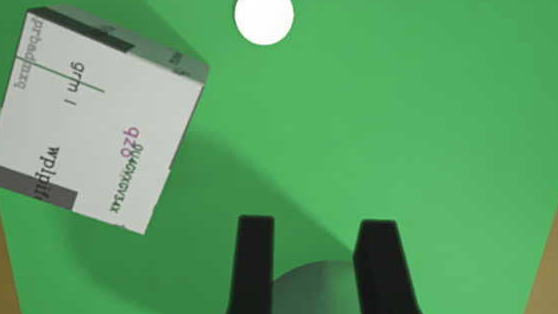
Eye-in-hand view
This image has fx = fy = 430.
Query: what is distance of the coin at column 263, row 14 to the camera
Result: 178 mm
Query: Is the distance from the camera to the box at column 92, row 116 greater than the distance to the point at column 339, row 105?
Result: no
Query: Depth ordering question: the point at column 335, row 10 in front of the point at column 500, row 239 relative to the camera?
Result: yes
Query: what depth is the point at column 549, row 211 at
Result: 233 mm
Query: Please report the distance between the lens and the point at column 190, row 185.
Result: 206 mm
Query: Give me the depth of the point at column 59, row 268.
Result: 216 mm
